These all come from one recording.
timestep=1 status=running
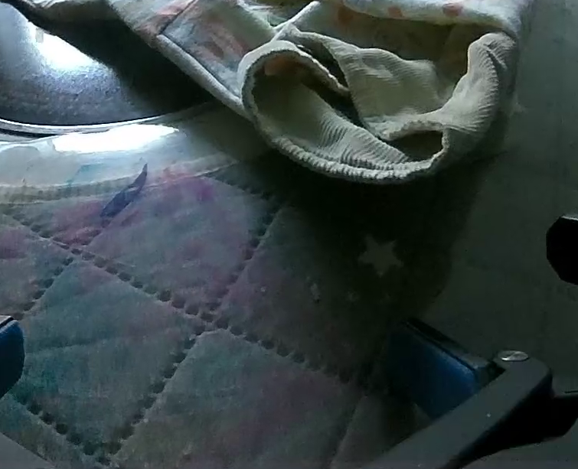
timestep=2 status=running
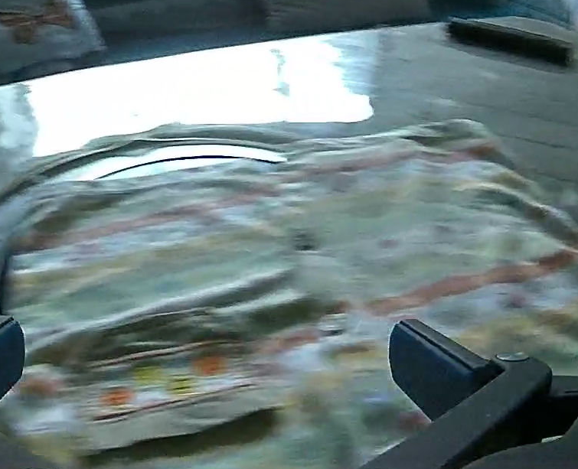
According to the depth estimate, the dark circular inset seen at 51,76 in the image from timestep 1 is 26.9 cm from the camera.
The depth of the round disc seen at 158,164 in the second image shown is 40.2 cm.
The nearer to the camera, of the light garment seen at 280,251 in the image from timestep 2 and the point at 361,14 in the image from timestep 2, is the light garment seen at 280,251 in the image from timestep 2.
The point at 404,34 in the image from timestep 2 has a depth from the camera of 65.8 cm.
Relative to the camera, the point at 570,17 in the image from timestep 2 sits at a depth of 161.7 cm.
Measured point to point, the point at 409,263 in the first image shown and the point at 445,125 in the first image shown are 6.2 cm apart.
